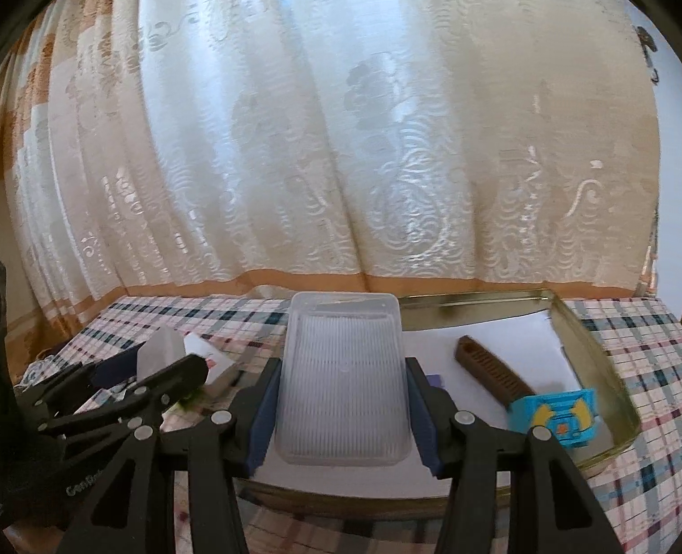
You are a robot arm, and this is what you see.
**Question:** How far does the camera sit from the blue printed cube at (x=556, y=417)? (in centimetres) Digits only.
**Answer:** 12.4

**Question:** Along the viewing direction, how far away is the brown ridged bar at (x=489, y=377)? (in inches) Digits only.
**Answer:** 7.8

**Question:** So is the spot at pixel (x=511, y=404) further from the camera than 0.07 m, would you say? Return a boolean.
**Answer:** true

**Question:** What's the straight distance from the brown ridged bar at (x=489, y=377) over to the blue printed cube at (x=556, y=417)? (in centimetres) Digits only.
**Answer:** 7.7

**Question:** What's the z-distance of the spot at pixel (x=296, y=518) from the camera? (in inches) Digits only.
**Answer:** 5.2

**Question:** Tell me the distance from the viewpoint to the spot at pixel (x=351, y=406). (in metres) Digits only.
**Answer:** 0.096

